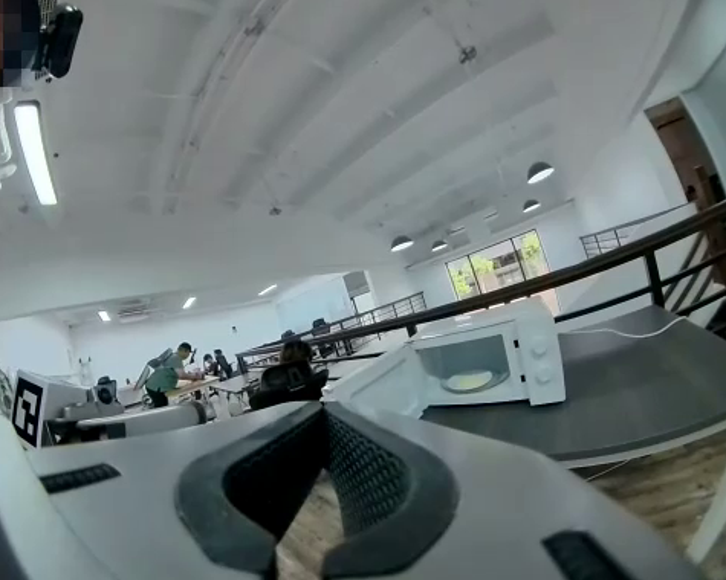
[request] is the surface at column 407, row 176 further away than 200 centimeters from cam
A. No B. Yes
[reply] B
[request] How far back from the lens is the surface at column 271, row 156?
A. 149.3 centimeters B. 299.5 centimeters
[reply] B
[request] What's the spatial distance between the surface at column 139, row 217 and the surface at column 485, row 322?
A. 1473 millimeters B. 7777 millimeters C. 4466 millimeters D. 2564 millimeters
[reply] C
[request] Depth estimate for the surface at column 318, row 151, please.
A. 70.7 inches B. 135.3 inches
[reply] B
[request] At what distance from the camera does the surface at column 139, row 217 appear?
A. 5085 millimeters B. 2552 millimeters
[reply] B
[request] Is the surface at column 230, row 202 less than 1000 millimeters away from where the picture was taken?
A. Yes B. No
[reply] B
